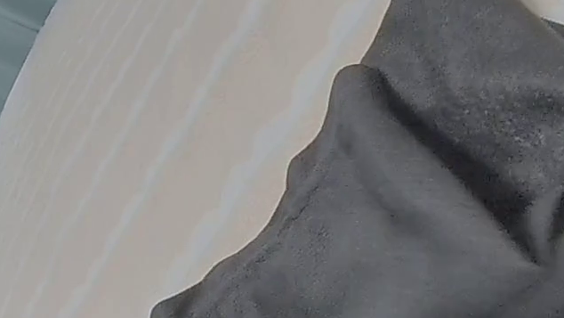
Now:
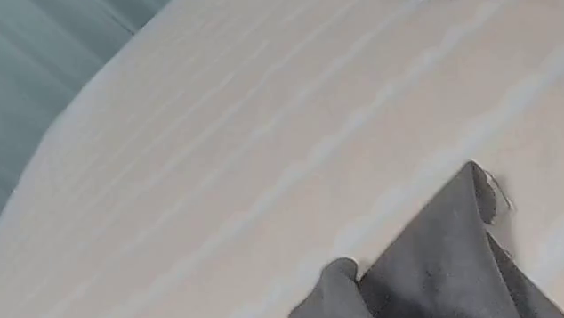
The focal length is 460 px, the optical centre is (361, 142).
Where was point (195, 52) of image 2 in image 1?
[99, 4]
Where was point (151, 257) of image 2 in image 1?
[97, 217]
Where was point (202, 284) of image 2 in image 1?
[154, 217]
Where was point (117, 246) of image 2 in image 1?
[64, 224]
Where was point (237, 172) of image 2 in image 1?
[164, 83]
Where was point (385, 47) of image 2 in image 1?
out of view
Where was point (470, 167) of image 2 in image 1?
out of view
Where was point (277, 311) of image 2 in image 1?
[245, 204]
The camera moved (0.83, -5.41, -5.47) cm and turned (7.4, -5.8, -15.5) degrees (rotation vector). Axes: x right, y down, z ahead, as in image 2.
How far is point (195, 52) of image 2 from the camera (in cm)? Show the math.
Same point in image 1: (99, 4)
Lens distortion: too large to triangulate
Depth ≈ 66.7 cm
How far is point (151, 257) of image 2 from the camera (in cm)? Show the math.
Same point in image 1: (97, 217)
Lens distortion: too large to triangulate
Depth ≈ 37.2 cm
